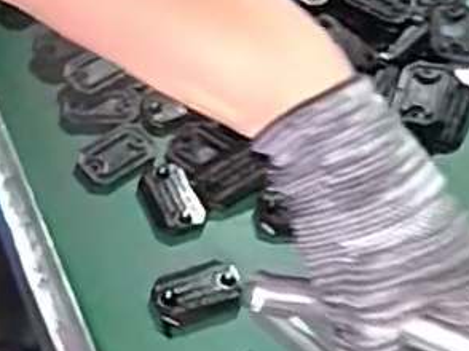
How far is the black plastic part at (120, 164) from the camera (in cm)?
48.8
